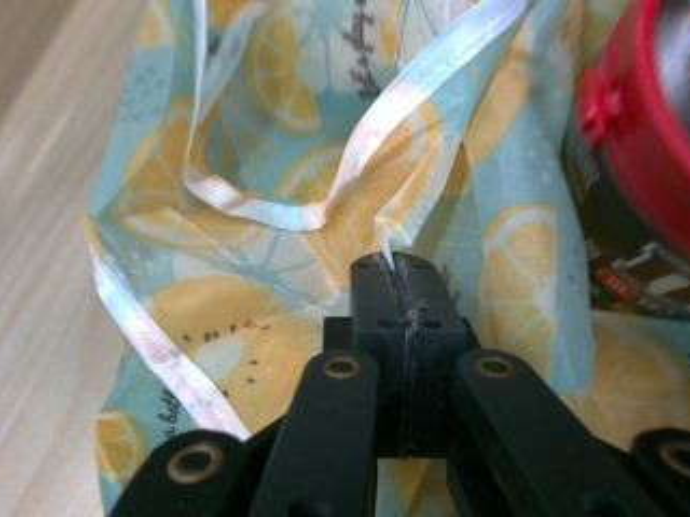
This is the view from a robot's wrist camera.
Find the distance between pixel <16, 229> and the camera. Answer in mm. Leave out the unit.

166

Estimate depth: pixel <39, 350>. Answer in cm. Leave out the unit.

15.4

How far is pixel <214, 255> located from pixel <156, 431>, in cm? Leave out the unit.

4.9

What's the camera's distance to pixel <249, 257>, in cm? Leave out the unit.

13.8

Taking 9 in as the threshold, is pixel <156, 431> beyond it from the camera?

no

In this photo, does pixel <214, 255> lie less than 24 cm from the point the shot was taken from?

yes

